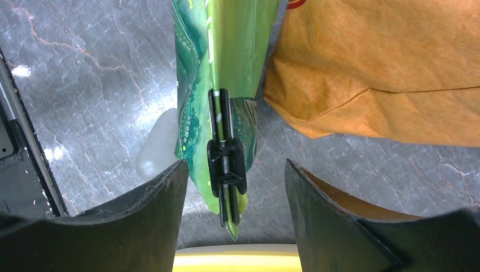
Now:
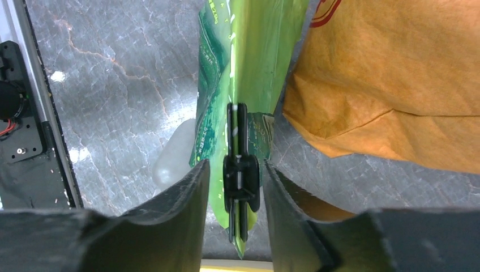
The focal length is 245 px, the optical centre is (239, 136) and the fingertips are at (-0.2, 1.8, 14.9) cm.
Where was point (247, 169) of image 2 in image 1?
[232, 153]
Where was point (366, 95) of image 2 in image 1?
[344, 75]
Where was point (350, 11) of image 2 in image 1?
out of view
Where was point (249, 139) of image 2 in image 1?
[233, 124]
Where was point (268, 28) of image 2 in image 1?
[244, 11]
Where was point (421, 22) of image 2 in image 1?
[394, 0]
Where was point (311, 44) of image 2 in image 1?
[288, 26]
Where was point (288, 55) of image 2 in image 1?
[266, 38]
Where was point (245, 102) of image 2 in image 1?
[227, 87]
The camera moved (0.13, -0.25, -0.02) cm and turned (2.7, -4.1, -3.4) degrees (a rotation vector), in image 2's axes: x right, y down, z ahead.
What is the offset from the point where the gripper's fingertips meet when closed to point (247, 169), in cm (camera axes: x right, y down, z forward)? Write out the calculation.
Same point in image 1: (232, 153)
Lens distortion: small
Corrected for the turn = (232, 153) rotated by (-2.7, 4.1, 3.4) degrees = (248, 165)
Shift in y = 165 - 169 = -4 px, too small to triangulate
Depth by eye ≈ 15.9 cm
Right of the camera = (x - centre x) · depth / focal length = (247 - 239) · 15.9 / 245 = 0.5 cm
Down from the camera = (y - centre y) · depth / focal length = (169 - 136) · 15.9 / 245 = 2.1 cm
From the fingertips = (right, down, depth) - fingertips = (0.5, 2.1, 15.9) - (-0.2, 1.8, 14.9) = (0.7, 0.3, 1.0) cm
Between the fingers? maybe
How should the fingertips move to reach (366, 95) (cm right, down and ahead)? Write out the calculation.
Same point in image 1: (344, 75)
Lens distortion: small
Corrected for the turn = (344, 75) rotated by (-2.7, 4.1, 3.4) degrees = (367, 92)
Shift in y = 92 - 95 = -3 px, too small to triangulate
Depth by eye ≈ 25.4 cm
Right of the camera = (x - centre x) · depth / focal length = (366 - 239) · 25.4 / 245 = 13.2 cm
Down from the camera = (y - centre y) · depth / focal length = (95 - 136) · 25.4 / 245 = -4.3 cm
From the fingertips = (right, down, depth) - fingertips = (13.2, -4.3, 25.4) - (-0.2, 1.8, 14.9) = (13.4, -6.1, 10.5) cm
Between the fingers? no
